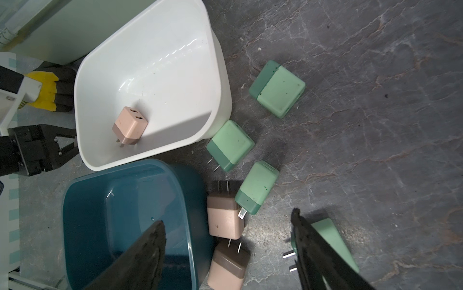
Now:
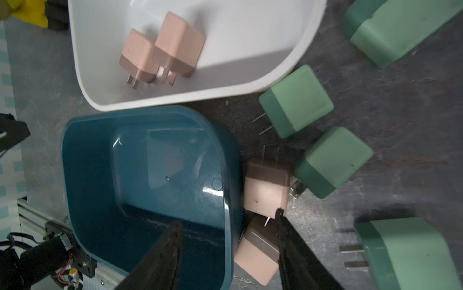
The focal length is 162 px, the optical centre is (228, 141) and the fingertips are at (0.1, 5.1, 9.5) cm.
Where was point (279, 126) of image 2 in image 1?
[223, 165]
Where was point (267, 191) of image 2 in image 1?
[223, 216]
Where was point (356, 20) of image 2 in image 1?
[254, 95]
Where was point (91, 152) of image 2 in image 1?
[88, 206]
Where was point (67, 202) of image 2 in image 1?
[65, 258]
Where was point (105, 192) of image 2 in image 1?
[99, 243]
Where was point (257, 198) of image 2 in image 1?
[217, 224]
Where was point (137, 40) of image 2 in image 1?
[127, 114]
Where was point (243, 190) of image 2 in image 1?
[207, 219]
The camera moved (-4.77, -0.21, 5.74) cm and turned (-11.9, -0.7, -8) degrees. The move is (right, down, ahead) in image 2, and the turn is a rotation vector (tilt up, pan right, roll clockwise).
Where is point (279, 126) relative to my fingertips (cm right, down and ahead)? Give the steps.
Same point in image 1: (223, 165)
Lens distortion: small
With the camera's turn undone = (223, 165) rotated by (11.9, 0.7, 8) degrees = (224, 130)
Disparity in x = 224 − 279 = -55 px
Pixels from centre = 224 − 228 = -4 px
Depth = (focal length × move right − pixels from centre × move ahead) ÷ disparity = (162 × (-4.77) − (-4) × 5.74) ÷ (-55) = (-772.74 − (-22.96)) ÷ (-55) = -749.78 ÷ (-55) = 13.6 cm
Right of the camera = (x − centre x) × depth ÷ focal length = (279 − 228) × 13.6 ÷ 162 = 4.3 cm
Down from the camera = (y − centre y) × depth ÷ focal length = (126 − 141) × 13.6 ÷ 162 = -1.3 cm
Offset = (right, down, depth) − fingertips = (4.3, -1.3, 13.6) − (0.1, 5.1, 9.5) = (4.2, -6.4, 4.1) cm
Would closing now pinch that exact spot? no
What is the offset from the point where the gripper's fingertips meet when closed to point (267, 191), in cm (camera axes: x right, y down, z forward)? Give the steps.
Same point in image 1: (223, 216)
Lens distortion: small
With the camera's turn undone = (223, 216) rotated by (11.9, 0.7, 8) degrees = (218, 177)
Disparity in x = 218 − 267 = -49 px
Pixels from centre = 218 − 228 = -10 px
Depth = (focal length × move right − pixels from centre × move ahead) ÷ disparity = (162 × (-4.77) − (-10) × 5.74) ÷ (-49) = (-772.74 − (-57.4)) ÷ (-49) = -715.34 ÷ (-49) = 14.6 cm
Right of the camera ≈ 3.6 cm
Down from the camera ≈ 4.1 cm
Offset = (right, down, depth) − fingertips = (3.6, 4.1, 14.6) − (0.1, 5.1, 9.5) = (3.5, -1.0, 5.1) cm
Would closing now pinch that exact spot? no
